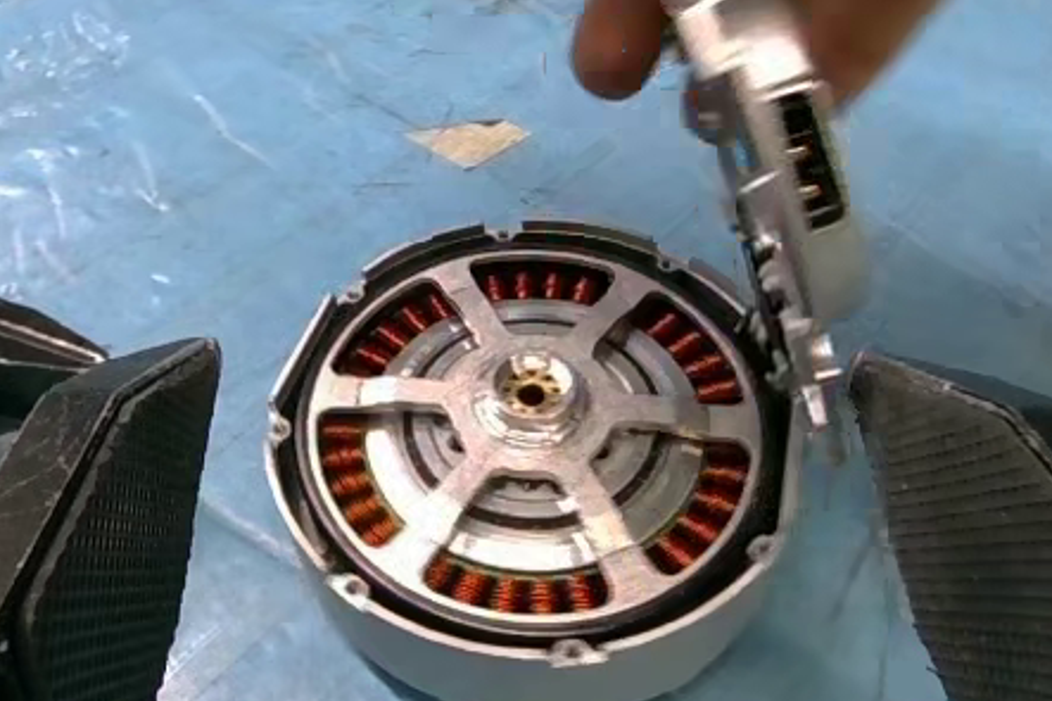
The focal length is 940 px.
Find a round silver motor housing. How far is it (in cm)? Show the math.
Location: (535, 447)
Edge pixels: (438, 237), (645, 698)
Apparent span = √((645 − 438)² + (698 − 237)²) = 505 px
Physical span ≈ 9.5 cm
Distance = focal length × physical span ÷ apparent span = 940 × 9.5 ÷ 505 = 17.7 cm
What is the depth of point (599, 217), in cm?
24.9
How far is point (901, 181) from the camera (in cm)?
24.4
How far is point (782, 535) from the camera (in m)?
0.145
